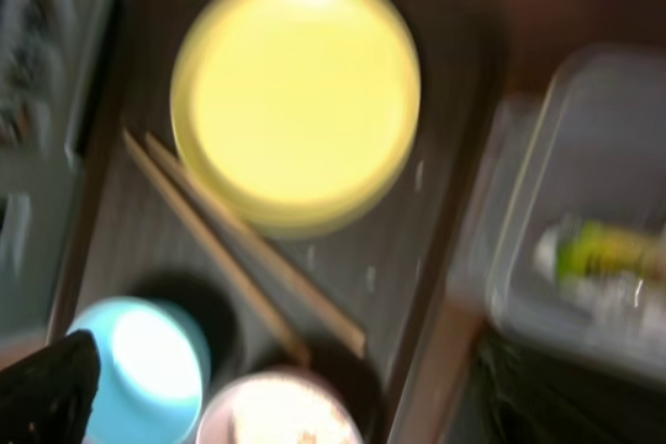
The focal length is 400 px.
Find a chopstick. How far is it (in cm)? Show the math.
Position in the image: (285, 333)
Edges: (123, 136), (308, 362)
Size in the image = sqrt((308 - 123)**2 + (362 - 136)**2) = 292 px
True size ~ 24.2 cm
Depth = focal length * true size / size in the image = 400 * 24.2 / 292 = 33.2 cm
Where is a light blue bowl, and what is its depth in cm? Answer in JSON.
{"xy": [153, 349], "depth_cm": 33.9}
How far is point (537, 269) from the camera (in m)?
0.271
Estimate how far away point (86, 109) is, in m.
0.328
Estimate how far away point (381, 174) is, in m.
0.288
